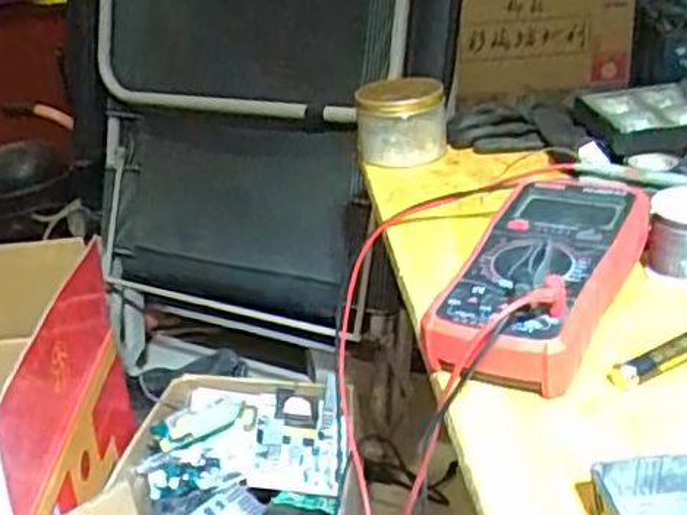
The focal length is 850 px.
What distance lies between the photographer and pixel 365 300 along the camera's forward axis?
1.088 meters

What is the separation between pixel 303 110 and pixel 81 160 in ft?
1.473

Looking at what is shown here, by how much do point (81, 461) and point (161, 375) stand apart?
424 mm

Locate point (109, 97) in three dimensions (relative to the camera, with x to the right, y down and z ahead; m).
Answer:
(-0.346, -0.237, 1.248)

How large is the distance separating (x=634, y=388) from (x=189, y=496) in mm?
638

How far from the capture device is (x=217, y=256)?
4.015ft

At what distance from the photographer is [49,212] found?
1.457 m

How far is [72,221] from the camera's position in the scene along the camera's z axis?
4.738 feet

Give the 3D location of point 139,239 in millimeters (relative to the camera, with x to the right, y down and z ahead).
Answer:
(-306, -28, 1274)

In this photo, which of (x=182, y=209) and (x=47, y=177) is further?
(x=47, y=177)

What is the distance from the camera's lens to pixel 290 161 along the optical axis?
1135 millimetres

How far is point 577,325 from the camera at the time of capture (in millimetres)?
479

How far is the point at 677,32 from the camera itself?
1434mm

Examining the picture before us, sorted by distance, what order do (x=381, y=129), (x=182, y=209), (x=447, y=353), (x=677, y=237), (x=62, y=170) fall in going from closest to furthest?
(x=447, y=353)
(x=677, y=237)
(x=381, y=129)
(x=182, y=209)
(x=62, y=170)

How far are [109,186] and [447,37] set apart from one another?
0.548 metres

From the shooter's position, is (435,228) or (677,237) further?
(435,228)

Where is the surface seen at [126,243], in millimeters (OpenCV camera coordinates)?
(-326, -21, 1276)

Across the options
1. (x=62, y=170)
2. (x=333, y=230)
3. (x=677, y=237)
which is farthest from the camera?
(x=62, y=170)

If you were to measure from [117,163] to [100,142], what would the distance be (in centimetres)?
8.2

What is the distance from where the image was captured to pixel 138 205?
4.146 feet

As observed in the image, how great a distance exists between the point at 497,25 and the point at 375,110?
73.3cm

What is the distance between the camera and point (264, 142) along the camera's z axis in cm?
114.1

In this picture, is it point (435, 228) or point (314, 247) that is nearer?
point (435, 228)
